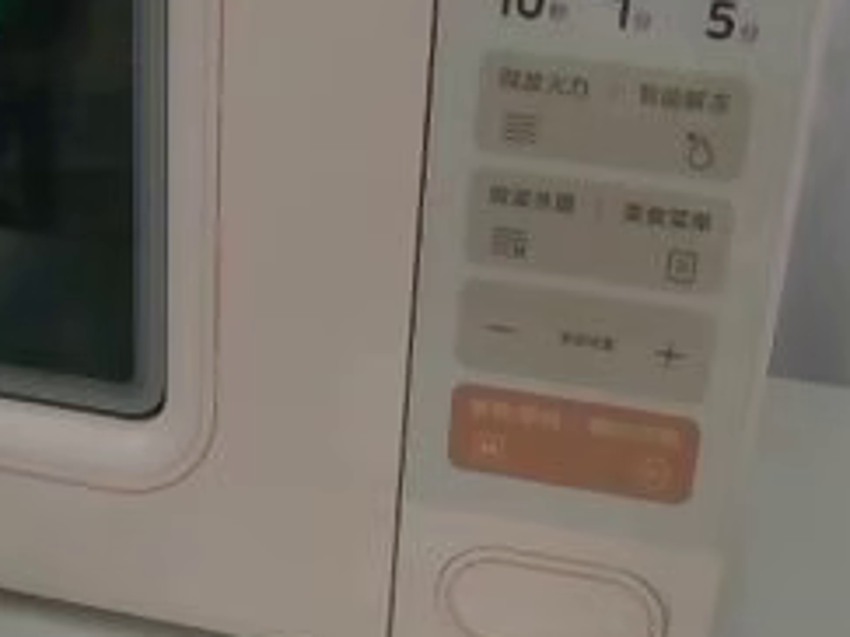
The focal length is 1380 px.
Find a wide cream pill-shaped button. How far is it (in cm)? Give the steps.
Pixel: (554, 607)
Endpoints: (437, 586), (664, 629)
Apparent size = √((664 − 437)² + (629 − 586)²) = 231 px
Physical size ≈ 5.8 cm
Distance from the camera = focal length × physical size / apparent size = 1380 × 5.8 / 231 = 34.6 cm
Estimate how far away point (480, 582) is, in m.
0.35
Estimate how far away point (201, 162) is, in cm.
32.7
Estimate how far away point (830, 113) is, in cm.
63.7
